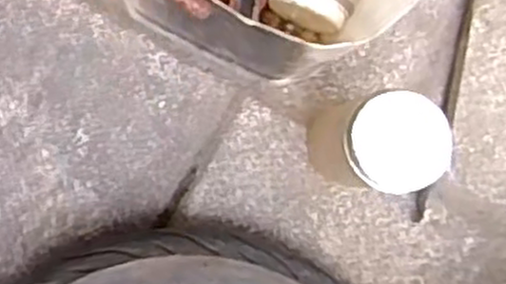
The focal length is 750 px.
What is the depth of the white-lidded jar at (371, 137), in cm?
49.0
